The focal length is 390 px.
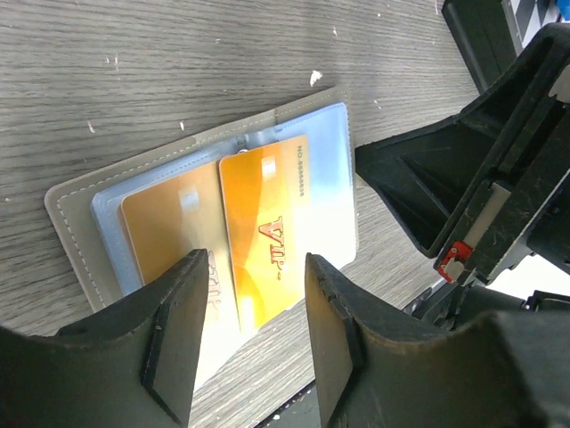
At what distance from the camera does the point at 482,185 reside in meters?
0.149

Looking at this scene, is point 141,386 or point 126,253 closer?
point 141,386

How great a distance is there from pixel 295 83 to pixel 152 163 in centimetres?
8.5

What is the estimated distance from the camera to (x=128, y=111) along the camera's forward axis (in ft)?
0.423

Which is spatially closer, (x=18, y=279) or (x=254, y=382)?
(x=18, y=279)

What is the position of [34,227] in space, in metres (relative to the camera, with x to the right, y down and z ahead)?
(-0.078, 0.004, 0.114)

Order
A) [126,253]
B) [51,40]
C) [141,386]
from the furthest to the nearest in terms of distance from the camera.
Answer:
1. [126,253]
2. [51,40]
3. [141,386]

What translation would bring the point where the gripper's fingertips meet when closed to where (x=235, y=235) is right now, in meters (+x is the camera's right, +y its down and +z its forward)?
(-0.009, -0.009, 0.016)

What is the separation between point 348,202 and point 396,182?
3.0 cm

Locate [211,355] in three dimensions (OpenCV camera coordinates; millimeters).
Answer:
(-34, 64, 173)

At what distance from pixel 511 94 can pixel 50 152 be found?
6.35 inches

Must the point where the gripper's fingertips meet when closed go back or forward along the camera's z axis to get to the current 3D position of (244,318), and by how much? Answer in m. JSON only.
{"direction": "forward", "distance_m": 0.032}

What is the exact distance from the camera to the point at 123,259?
134 mm

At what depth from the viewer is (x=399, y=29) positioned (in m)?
0.248

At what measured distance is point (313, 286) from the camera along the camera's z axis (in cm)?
12.2

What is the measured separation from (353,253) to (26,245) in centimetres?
18.3

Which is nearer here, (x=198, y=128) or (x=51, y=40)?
(x=51, y=40)

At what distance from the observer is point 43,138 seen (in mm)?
111

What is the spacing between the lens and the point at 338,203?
8.55 inches

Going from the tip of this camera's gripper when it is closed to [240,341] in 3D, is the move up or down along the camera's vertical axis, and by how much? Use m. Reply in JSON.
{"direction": "down", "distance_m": 0.043}

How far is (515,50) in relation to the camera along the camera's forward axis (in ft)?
0.991

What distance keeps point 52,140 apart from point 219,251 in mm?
75

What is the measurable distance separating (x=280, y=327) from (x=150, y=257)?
0.346 ft

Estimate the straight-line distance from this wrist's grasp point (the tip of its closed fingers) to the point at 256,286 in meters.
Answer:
0.035

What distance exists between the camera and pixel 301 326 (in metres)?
0.236

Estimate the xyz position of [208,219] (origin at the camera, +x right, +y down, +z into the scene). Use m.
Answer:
(-0.031, 0.002, 0.154)

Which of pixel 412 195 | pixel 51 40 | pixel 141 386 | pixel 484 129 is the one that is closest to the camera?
pixel 141 386
